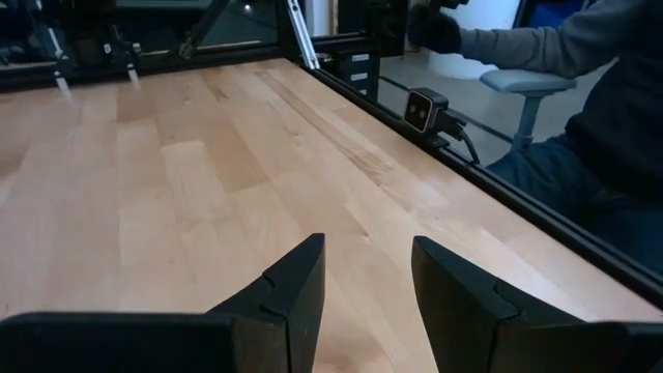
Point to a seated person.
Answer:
(580, 114)

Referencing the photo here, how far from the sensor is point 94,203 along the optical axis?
0.288m

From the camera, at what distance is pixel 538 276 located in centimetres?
24.1

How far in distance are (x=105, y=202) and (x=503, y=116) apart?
6.005ft

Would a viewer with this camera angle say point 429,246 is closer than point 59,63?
Yes

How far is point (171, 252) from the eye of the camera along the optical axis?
250mm

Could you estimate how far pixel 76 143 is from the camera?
35.9 cm

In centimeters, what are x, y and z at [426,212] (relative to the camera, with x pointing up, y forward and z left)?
(-2.0, 28.8, -7.9)

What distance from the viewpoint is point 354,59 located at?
74.2 centimetres

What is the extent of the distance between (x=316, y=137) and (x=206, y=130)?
0.419ft

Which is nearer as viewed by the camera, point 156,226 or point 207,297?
point 207,297

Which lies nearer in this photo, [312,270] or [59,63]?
[312,270]

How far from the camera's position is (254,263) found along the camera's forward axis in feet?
0.800

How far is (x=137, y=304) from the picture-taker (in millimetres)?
217

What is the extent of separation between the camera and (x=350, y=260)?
24.8 centimetres

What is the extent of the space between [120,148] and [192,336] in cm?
38.6

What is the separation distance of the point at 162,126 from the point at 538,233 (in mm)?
402

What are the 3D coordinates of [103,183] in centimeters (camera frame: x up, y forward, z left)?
(0.5, 30.8, 21.4)
